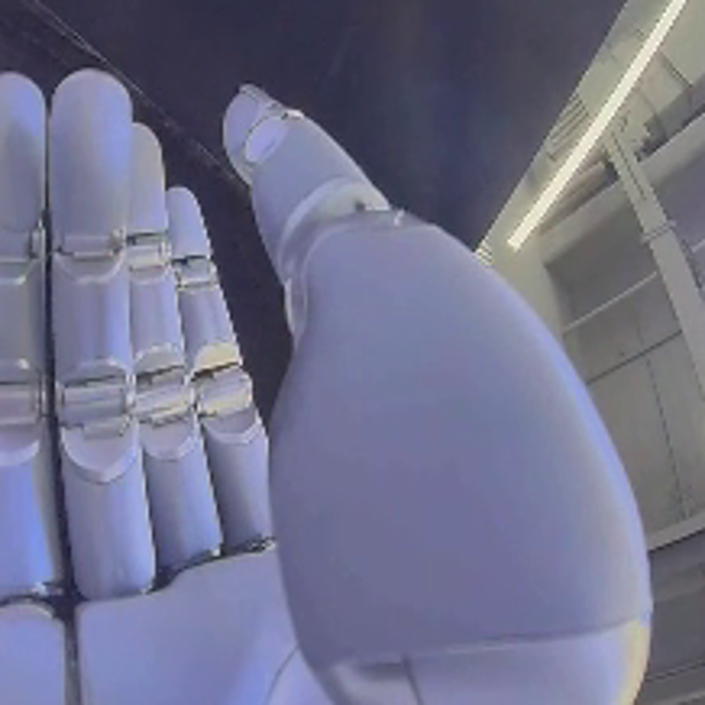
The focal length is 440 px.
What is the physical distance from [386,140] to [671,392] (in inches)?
90.16

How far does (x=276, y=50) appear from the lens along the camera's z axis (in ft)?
3.094

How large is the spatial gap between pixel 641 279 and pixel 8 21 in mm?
3289

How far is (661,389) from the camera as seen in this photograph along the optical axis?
2366 millimetres

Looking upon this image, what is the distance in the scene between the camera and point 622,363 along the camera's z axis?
8.574ft

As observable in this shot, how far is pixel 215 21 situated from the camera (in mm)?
856

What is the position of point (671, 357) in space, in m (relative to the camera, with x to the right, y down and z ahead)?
(2.000, 0.075, 2.364)

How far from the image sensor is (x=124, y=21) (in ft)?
2.534

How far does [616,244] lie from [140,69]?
3.004 m

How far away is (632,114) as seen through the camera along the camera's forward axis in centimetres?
269.4

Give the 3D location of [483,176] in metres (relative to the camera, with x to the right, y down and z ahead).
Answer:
(0.429, -0.444, 1.328)

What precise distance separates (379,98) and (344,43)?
163 millimetres

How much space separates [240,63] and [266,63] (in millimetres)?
65

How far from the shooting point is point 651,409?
2389mm

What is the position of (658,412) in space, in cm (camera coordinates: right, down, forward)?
(187.7, 33.5, 234.6)

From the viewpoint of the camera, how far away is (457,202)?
1.355 metres

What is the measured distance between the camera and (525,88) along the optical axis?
1.188 m
